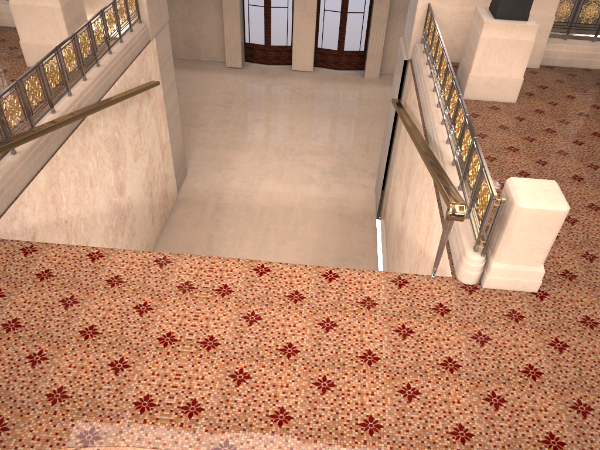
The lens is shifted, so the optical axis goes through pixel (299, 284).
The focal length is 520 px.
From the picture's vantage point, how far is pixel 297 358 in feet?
11.8

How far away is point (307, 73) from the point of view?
1490 centimetres

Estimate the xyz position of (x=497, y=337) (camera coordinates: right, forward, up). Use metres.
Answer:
(1.46, 3.82, -0.40)

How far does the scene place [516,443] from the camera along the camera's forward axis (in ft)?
10.5

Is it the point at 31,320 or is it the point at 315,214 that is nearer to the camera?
the point at 31,320

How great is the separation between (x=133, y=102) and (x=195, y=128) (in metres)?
4.90

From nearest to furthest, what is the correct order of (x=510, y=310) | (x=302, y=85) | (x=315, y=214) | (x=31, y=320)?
(x=31, y=320)
(x=510, y=310)
(x=315, y=214)
(x=302, y=85)

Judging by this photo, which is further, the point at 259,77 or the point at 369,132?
the point at 259,77

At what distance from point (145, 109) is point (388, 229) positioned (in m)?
4.30

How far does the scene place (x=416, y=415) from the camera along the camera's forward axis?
3.31 meters

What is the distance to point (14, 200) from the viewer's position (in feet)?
15.8

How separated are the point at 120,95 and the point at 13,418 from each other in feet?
15.7

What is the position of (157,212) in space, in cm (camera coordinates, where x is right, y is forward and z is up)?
(-248, 901, 124)

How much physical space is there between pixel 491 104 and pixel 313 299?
14.5 feet

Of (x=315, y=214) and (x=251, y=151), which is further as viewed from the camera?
(x=251, y=151)

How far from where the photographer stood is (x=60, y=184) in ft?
18.4

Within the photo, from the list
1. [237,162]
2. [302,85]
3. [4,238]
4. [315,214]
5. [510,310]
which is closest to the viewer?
[510,310]

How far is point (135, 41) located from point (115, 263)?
465 centimetres

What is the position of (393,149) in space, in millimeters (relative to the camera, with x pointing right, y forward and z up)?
(1596, 8817, 2298)

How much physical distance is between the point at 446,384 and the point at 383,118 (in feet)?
35.3

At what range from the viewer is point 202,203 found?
395 inches

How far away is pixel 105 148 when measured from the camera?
667 centimetres

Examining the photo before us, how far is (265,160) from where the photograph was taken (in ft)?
37.1
